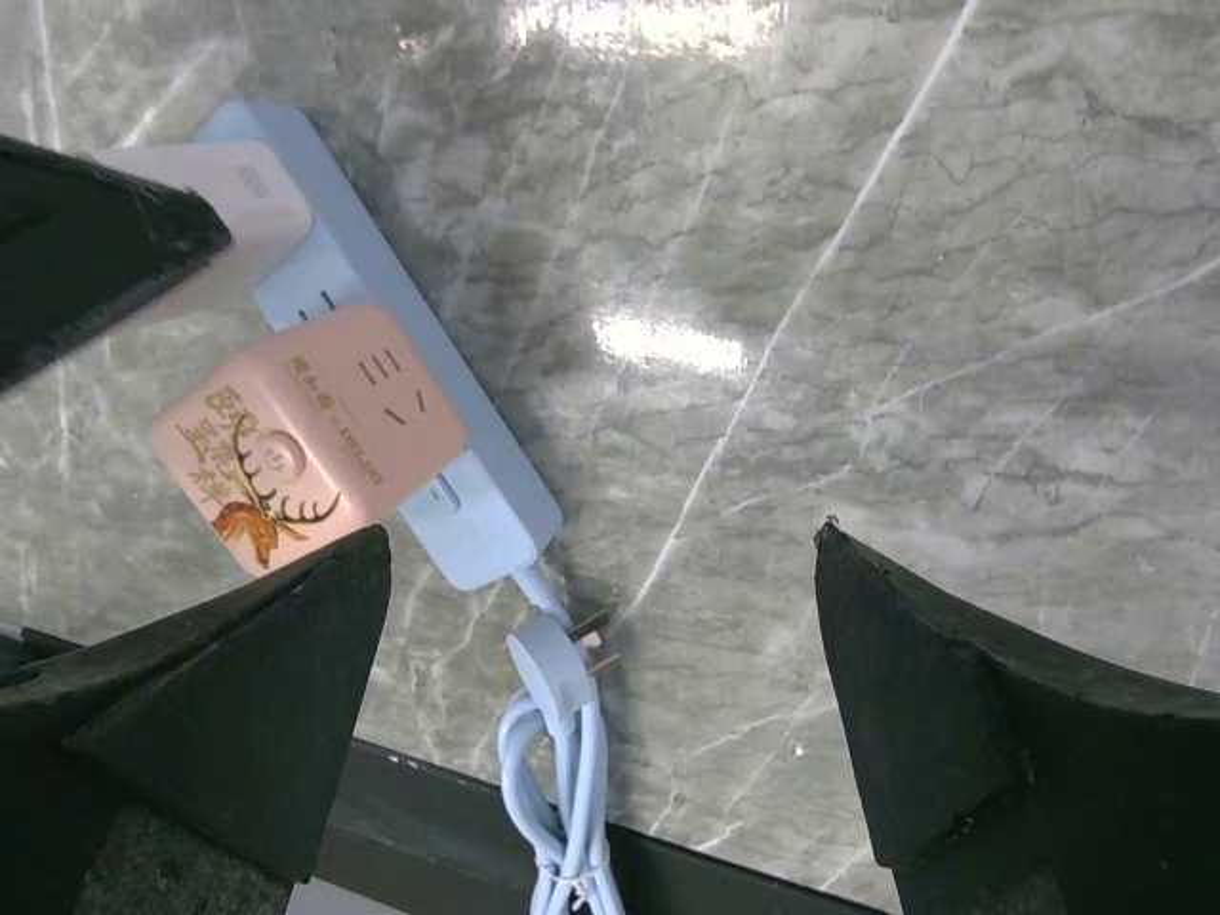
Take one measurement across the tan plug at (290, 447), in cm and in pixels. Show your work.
Real span ≈ 7.5 cm
Edge pixels: (197, 508), (422, 364)
Span in pixels = √((422 − 197)² + (508 − 364)²) = 267 px
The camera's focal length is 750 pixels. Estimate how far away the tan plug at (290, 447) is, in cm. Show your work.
Distance = focal length × real span ÷ span in pixels = 750 × 7.5 ÷ 267 = 21.1 cm
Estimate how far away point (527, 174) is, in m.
0.231
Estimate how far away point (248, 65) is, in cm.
24.9
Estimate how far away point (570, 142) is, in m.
0.222
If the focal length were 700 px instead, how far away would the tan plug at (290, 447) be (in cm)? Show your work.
Distance = focal length × real span ÷ span in pixels = 700 × 7.5 ÷ 267 = 19.7 cm
